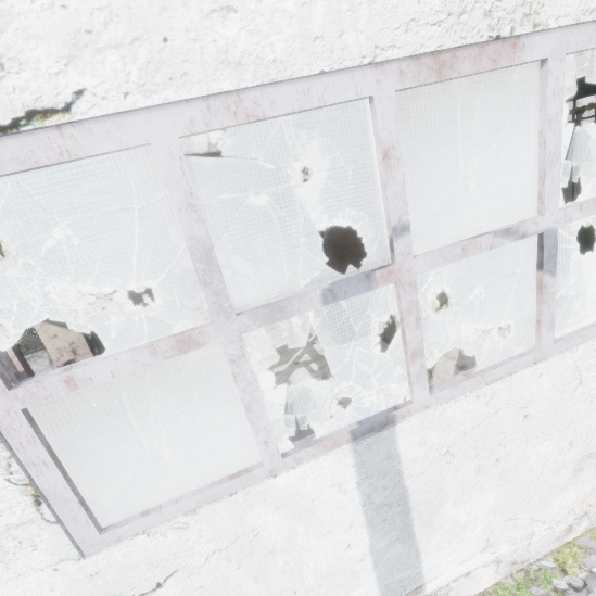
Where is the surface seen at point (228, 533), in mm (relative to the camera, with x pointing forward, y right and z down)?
(2550, -528, 1794)

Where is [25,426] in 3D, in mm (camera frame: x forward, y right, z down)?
(1982, -1589, 750)

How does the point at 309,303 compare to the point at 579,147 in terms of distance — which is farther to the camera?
the point at 579,147

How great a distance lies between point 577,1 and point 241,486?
3984 millimetres

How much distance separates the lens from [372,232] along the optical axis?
9501mm

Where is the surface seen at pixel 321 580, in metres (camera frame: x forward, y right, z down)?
(2.97, 0.21, 2.52)

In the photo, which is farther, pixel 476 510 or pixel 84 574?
pixel 476 510

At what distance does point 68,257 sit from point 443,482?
926 inches

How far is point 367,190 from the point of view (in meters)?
21.6

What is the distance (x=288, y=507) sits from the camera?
2.66 metres

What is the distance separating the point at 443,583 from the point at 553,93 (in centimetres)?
455

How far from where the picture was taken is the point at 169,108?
1834 millimetres

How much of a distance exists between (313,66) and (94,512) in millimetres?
3137

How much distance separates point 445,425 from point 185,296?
59.6ft

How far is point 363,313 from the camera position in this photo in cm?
1007

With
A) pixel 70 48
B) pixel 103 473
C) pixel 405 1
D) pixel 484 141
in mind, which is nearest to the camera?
pixel 70 48

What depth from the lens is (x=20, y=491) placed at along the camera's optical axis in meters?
2.02

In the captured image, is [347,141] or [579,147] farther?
[347,141]

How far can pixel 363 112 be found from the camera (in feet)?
61.7

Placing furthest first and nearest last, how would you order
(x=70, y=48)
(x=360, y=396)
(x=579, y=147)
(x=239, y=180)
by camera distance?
(x=239, y=180)
(x=579, y=147)
(x=360, y=396)
(x=70, y=48)

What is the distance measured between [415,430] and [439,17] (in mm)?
2833

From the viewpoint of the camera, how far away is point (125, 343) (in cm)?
754

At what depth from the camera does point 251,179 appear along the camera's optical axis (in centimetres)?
1943
